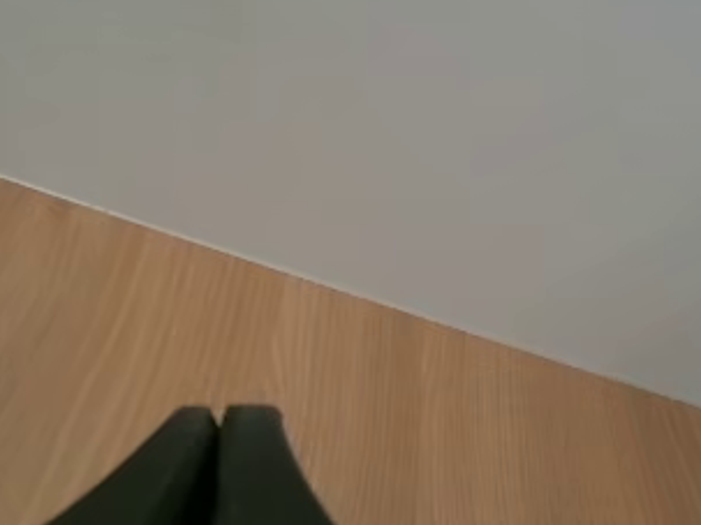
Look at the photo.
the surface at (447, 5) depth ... 406 millimetres.
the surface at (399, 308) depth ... 523 millimetres.
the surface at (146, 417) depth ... 406 millimetres.
